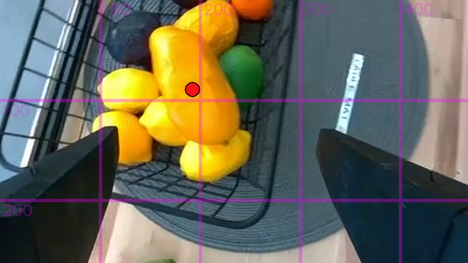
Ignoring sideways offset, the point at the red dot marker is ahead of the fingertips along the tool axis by 16 cm.
